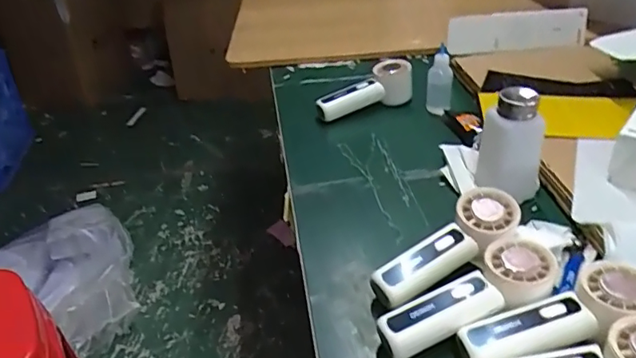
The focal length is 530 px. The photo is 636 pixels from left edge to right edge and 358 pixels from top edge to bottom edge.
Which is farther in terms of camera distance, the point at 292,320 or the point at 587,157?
the point at 292,320

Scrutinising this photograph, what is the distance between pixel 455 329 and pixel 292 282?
44.36 inches

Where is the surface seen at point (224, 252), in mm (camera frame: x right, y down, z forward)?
(-284, 226, 1629)

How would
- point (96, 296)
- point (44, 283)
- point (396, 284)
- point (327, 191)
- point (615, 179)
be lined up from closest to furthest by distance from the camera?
1. point (396, 284)
2. point (615, 179)
3. point (327, 191)
4. point (96, 296)
5. point (44, 283)

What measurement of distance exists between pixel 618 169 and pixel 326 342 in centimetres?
36.5

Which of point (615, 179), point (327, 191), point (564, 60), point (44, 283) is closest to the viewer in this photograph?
point (615, 179)

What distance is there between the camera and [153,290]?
1496mm

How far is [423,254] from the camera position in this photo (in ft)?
1.605

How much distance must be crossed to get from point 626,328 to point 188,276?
132.4cm

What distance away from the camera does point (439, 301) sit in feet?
1.435

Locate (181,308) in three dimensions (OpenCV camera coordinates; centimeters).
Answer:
(-36.4, 34.5, 142.4)

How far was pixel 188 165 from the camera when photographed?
2.013 metres

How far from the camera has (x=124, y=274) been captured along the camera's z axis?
1.367 meters

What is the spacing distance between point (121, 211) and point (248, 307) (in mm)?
621

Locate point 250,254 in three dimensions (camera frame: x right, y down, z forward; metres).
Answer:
(-0.199, 0.223, 1.573)

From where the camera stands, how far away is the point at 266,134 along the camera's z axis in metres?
2.045

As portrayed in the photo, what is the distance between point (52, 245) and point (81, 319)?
0.274 m

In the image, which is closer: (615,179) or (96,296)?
(615,179)

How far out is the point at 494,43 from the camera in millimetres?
944

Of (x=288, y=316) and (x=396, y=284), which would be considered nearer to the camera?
(x=396, y=284)

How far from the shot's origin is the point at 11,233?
5.561 ft

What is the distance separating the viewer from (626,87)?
2.522 feet

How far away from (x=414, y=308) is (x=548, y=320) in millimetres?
103
